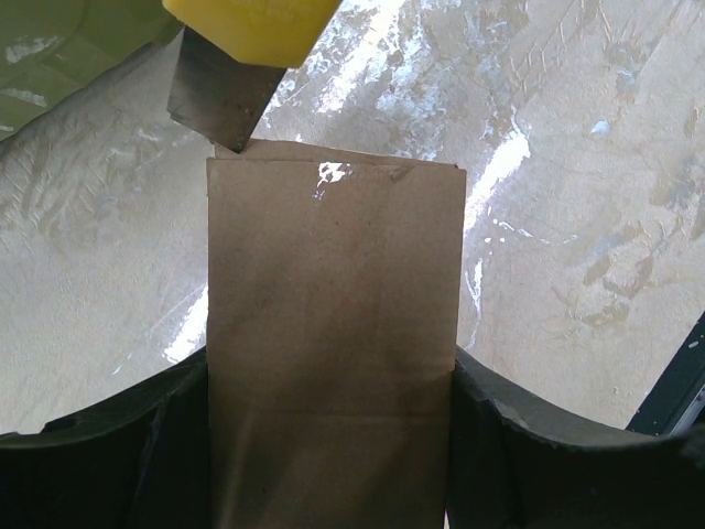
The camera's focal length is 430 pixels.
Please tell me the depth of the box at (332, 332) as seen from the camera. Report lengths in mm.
About 103 mm from the camera.
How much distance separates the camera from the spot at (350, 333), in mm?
Roughly 103 mm from the viewpoint.
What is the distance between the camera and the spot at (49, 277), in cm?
The depth is 20.3 cm.
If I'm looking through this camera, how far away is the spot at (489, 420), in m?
Maybe 0.080 m.
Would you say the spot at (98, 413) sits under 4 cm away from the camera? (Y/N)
N.
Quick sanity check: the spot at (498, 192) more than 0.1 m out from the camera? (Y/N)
Y.
